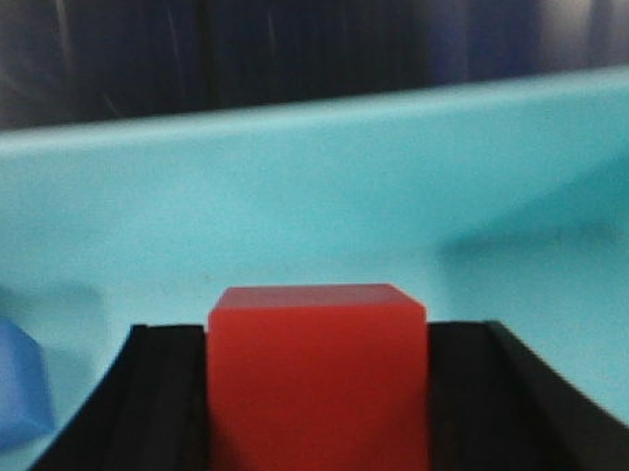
depth from camera for the red cube located at 319,408
Use cm. Leave out the unit.
Answer: 10.4
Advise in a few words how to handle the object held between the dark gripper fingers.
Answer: Grip firmly and lift straight up
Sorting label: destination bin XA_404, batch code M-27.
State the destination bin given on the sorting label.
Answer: The destination bin is XA_404.
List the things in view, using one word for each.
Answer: block, cube, tub, gripper
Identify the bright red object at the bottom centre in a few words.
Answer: A red block
What's the depth to the pale turquoise tub located at 285,195 (cm)? Leave out the unit.
Answer: 24.2
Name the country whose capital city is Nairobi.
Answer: Nairobi is the capital of Kenya.
